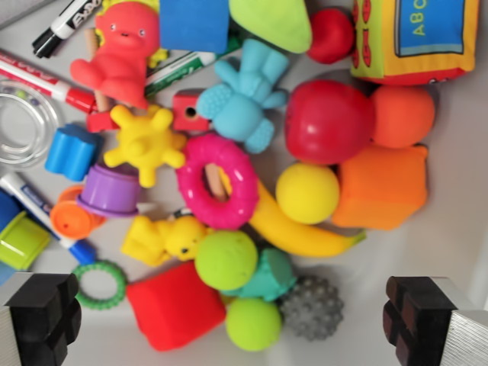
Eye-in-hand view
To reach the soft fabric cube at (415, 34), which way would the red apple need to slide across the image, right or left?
Right.
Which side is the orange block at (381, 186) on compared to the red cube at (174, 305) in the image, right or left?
Right.
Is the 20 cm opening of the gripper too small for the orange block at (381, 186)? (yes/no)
No.
